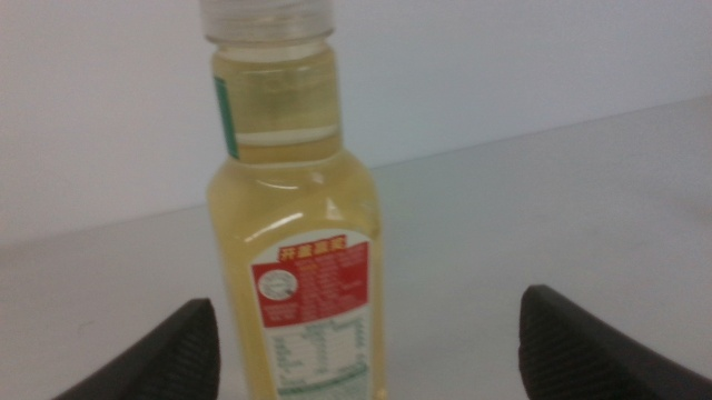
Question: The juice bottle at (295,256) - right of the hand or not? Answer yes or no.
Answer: no

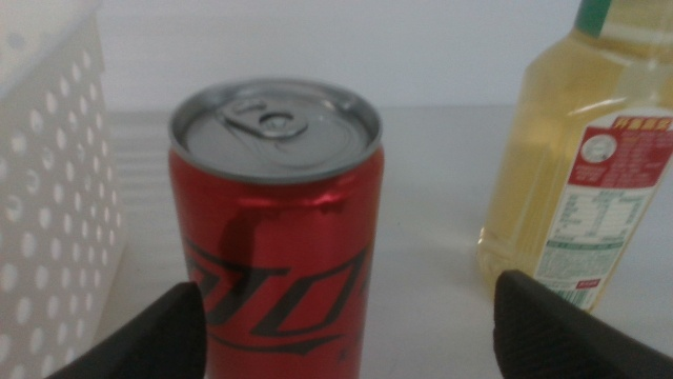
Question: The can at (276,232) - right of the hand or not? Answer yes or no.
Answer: no

